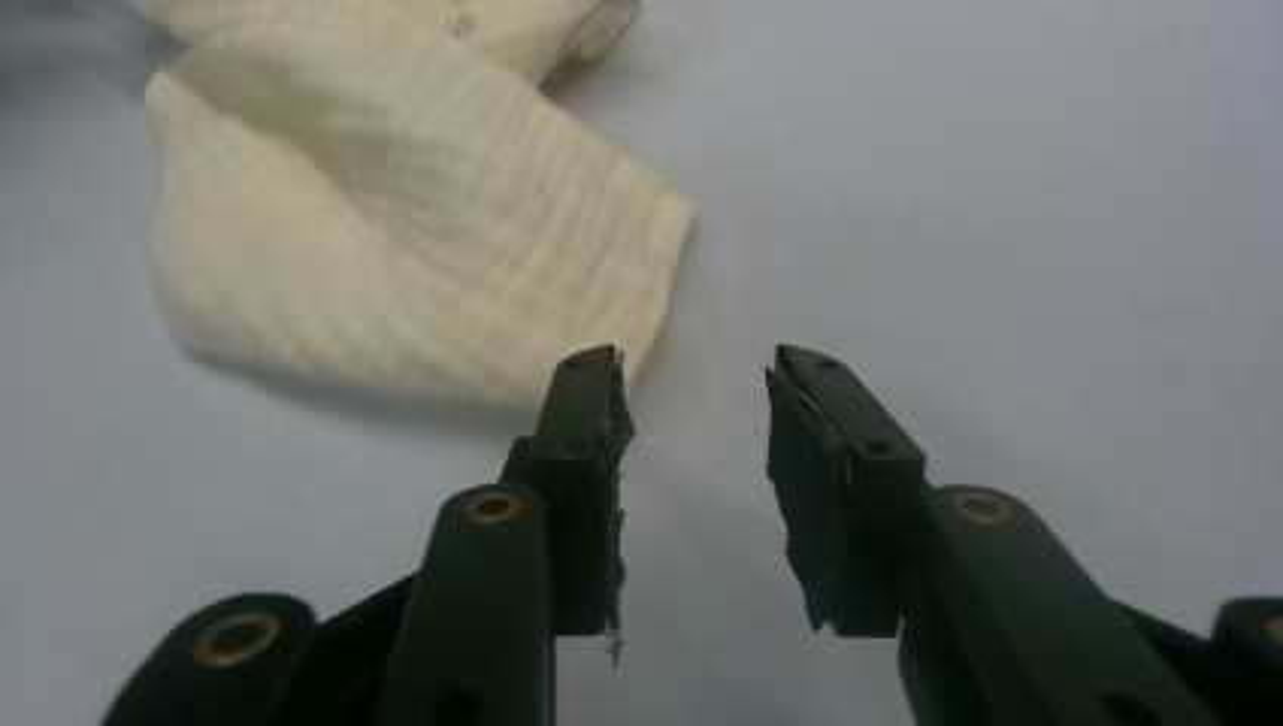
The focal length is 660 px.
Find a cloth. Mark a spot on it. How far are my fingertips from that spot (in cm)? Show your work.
Where the fingertips would meet: pixel (692, 400), depth ≈ 11.2 cm
Cloth: pixel (406, 240), depth ≈ 17.3 cm
Ahead = object depth - fingertip depth = 17.3 - 11.2 = 6.1 cm
Right of the fingertips ≈ -7.0 cm
Down from the fingertips ≈ -3.9 cm
Straight-line distance = √(ahead² + right² + down²) = √(6.1² + (-7.0)² + (-3.9)²) = 10.1 cm
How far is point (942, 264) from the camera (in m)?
0.165
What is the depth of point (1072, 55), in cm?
19.3
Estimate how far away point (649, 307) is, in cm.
16.7
